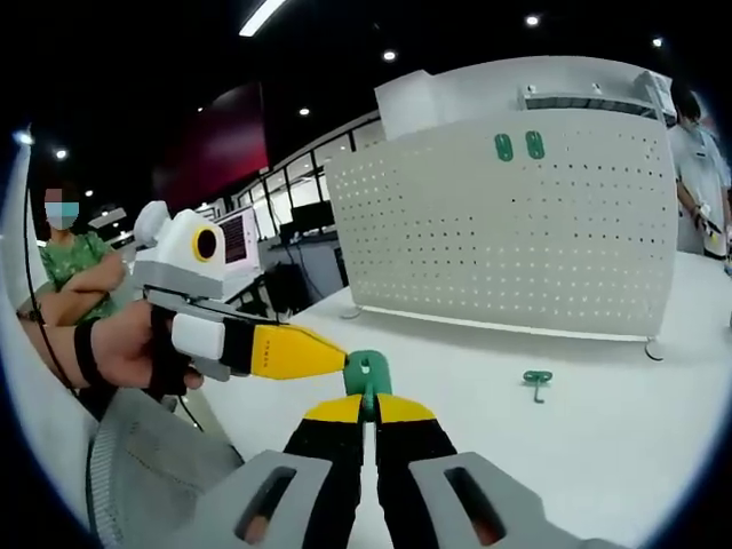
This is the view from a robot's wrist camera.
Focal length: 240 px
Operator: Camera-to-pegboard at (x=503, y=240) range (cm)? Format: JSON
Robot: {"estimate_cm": 34.3}
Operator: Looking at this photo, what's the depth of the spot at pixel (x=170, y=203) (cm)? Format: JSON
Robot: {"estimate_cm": 63.8}
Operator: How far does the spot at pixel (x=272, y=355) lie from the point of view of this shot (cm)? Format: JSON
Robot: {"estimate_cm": 10.7}
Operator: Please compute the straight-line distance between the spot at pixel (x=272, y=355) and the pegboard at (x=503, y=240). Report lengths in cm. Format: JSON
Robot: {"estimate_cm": 36.9}
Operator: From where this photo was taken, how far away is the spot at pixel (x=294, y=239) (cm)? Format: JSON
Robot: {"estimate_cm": 286.9}
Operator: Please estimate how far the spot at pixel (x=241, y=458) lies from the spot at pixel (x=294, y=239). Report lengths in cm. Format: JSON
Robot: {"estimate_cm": 285.7}
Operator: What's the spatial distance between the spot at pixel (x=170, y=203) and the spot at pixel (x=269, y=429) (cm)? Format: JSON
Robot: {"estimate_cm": 86.3}
